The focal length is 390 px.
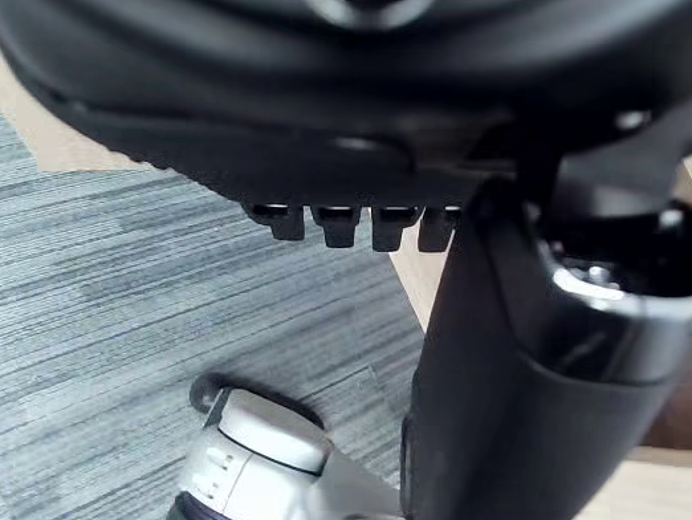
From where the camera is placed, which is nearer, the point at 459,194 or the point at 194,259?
the point at 459,194

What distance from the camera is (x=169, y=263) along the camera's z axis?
1.891 ft

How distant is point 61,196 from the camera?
1.855ft

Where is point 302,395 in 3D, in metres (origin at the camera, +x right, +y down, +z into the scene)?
(-0.064, 0.201, 0.573)

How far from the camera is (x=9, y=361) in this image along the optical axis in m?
0.494

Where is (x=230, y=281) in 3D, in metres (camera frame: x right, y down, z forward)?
(-0.169, 0.033, 0.592)

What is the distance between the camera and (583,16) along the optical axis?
36 millimetres

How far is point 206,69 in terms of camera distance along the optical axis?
4.2 cm

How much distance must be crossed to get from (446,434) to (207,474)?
0.244 m

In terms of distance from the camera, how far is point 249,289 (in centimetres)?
59.6

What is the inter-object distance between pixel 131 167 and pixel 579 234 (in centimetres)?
65.5

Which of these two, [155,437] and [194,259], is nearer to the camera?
[155,437]

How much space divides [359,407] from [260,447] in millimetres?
363

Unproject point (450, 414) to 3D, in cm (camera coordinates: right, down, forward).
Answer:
(1.6, 2.4, 5.9)

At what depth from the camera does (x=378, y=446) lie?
1.911 ft

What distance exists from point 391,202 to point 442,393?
0.032 m

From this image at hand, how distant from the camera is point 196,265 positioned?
585 millimetres

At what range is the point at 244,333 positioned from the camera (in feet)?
1.891

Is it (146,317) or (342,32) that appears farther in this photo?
(146,317)

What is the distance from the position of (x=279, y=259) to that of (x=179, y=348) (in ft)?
0.619

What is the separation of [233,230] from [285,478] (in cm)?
43.3
